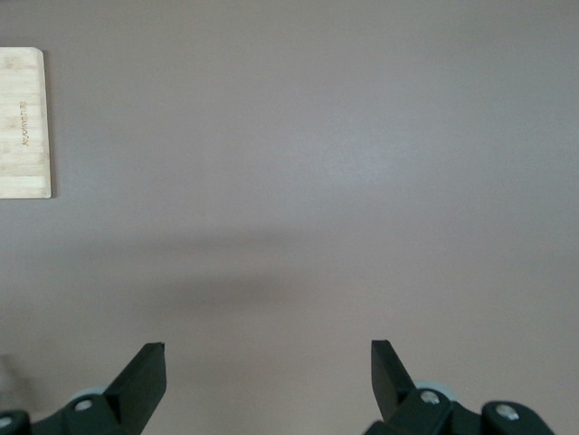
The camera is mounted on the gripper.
- How far would I have to move to get from the surface at x=64, y=106 to the surface at x=327, y=53 in a straight line? Tell me briefly.
- Best guess: 44.6 cm.
- 26 cm — is the surface at x=90, y=325 closer than that to the camera?
- nope
- Using depth, how far is the surface at x=218, y=307 from the surface at x=485, y=314? Tell me briefly.
- My estimate is 45.7 cm.
- How far from the camera would you say the surface at x=64, y=106 is? Tell me briefly.
- The depth is 58.0 cm.
- What's the range from the camera to the surface at x=390, y=54? Tell me briefly.
- 56.4 cm or so.
